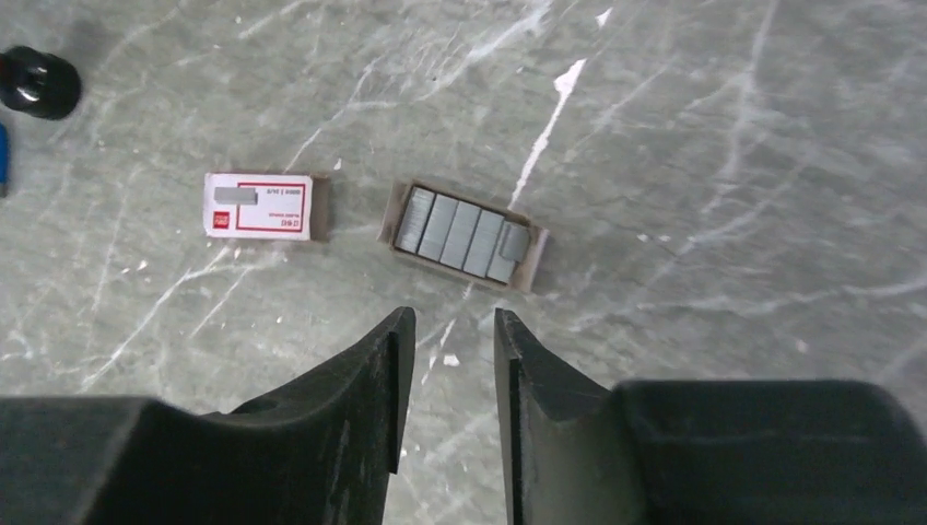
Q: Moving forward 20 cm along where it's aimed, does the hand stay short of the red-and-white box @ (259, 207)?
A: no
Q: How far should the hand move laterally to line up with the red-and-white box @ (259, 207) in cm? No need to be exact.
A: Best guess: 11 cm left.
